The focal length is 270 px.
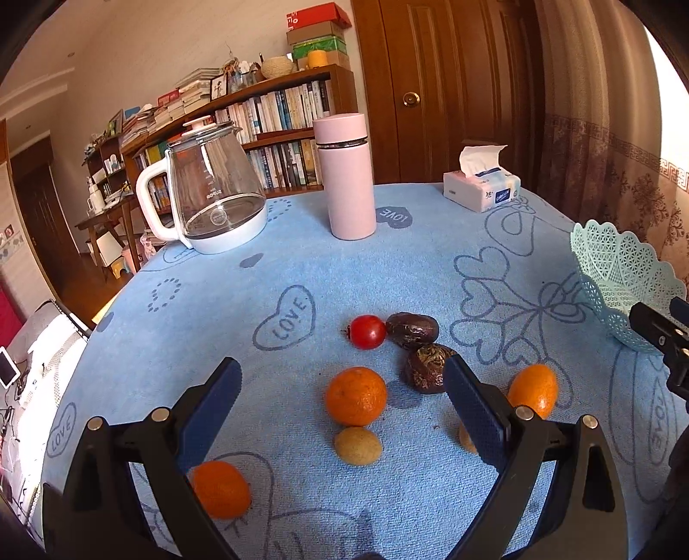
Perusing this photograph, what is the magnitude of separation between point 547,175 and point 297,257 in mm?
1036

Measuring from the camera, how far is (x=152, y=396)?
18.1cm

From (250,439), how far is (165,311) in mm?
203

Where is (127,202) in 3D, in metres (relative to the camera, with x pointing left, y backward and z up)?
(1.551, -1.379, 0.588)

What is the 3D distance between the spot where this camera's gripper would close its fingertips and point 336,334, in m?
0.099

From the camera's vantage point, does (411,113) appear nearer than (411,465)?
No

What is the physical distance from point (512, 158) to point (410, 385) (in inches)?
48.67

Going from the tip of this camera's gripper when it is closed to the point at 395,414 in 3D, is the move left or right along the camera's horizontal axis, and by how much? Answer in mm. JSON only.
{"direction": "right", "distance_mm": 37}

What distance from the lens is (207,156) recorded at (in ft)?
1.045

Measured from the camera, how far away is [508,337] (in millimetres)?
195

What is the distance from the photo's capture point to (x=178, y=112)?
98.2cm

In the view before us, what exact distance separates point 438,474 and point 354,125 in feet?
1.093

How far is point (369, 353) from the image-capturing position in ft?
0.689

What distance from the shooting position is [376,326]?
203 mm

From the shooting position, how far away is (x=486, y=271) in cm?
26.5

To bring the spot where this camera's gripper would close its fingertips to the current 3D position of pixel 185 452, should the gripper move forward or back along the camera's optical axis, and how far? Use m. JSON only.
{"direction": "back", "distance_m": 0.072}

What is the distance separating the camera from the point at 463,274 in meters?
0.267

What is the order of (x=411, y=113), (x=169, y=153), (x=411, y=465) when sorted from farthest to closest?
(x=411, y=113) → (x=169, y=153) → (x=411, y=465)

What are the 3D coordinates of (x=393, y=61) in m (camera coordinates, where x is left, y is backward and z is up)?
(-0.226, -0.838, 0.969)

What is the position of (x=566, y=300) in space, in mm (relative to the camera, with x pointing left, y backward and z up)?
(-243, -211, -18)

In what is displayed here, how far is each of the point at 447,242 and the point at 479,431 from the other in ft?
0.921

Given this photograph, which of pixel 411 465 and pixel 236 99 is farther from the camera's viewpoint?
pixel 236 99

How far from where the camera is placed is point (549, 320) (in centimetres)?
19.7

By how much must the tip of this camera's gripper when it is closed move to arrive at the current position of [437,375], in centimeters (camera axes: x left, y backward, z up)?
(-6.5, -3.3, -2.7)

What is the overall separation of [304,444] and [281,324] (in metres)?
0.119

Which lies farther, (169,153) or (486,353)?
(169,153)

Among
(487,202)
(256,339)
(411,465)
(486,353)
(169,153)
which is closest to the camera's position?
(411,465)
